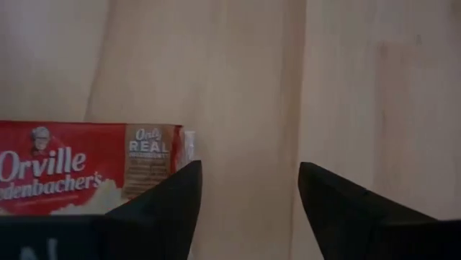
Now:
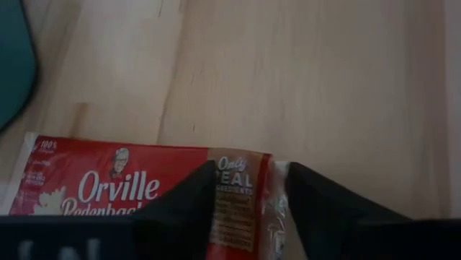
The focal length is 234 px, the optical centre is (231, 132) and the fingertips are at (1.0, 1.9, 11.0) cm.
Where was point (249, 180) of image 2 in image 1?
[165, 147]
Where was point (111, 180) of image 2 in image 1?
[33, 157]
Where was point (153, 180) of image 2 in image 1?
[78, 153]
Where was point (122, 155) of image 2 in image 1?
[41, 134]
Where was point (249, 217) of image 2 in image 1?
[166, 175]
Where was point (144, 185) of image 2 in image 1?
[70, 159]
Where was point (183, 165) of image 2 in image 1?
[105, 139]
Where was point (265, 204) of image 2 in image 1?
[178, 163]
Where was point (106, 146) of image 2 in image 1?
[21, 125]
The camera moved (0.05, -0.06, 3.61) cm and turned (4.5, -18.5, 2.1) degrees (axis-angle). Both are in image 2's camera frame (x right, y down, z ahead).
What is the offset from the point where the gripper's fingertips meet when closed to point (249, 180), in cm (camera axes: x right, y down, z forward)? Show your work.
In image 1: (165, 147)
Lens distortion: small
Corrected for the turn = (165, 147) rotated by (-4.5, 18.5, -2.1) degrees = (243, 166)
Disparity in y = 166 - 180 = -14 px
Pixels from centre = 166 - 132 = 34 px
Depth = (focal length · move down - pixels from centre · move ahead) / disparity = (234 · (-0.06) - 34 · 3.61) / (-14) = (-14.04 - 122.74) / (-14) = -136.78 / (-14) = 9.8 cm
Right of the camera = (x - centre x) · depth / focal length = (249 - 231) · 9.8 / 234 = 0.8 cm
Down from the camera = (y - centre y) · depth / focal length = (180 - 132) · 9.8 / 234 = 2.0 cm
From the fingertips = (right, down, depth) - fingertips = (0.8, 2.0, 9.8) - (1.0, 1.9, 11.0) = (-0.2, 0.1, -1.2) cm
If I closed now, would that point be between the fingertips? yes
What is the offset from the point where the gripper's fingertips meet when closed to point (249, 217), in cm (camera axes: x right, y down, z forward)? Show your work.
In image 1: (166, 175)
Lens distortion: small
Corrected for the turn = (166, 175) rotated by (-4.5, 18.5, -2.1) degrees = (245, 194)
Disparity in y = 194 - 217 = -23 px
Pixels from centre = 194 - 132 = 62 px
Depth = (focal length · move down - pixels from centre · move ahead) / disparity = (234 · (-0.06) - 62 · 3.61) / (-23) = (-14.04 - 223.82) / (-23) = -237.86 / (-23) = 10.3 cm
Right of the camera = (x - centre x) · depth / focal length = (249 - 231) · 10.3 / 234 = 0.8 cm
Down from the camera = (y - centre y) · depth / focal length = (217 - 132) · 10.3 / 234 = 3.7 cm
From the fingertips = (right, down, depth) - fingertips = (0.8, 3.7, 10.3) - (1.0, 1.9, 11.0) = (-0.2, 1.8, -0.7) cm
If I closed now, would that point be between the fingertips? maybe
